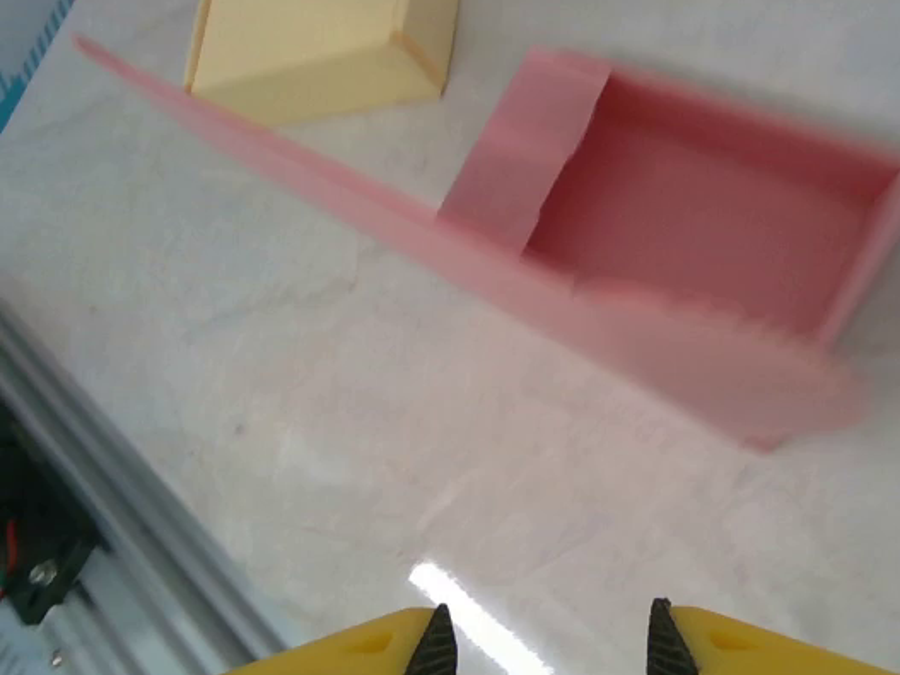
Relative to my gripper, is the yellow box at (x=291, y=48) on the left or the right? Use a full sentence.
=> Measured against the claw, the yellow box at (x=291, y=48) lies left.
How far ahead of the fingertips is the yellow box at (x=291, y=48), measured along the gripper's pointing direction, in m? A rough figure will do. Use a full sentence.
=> Only counting the approach direction, the yellow box at (x=291, y=48) is forward of the fingertip plane by 0.32 meters.
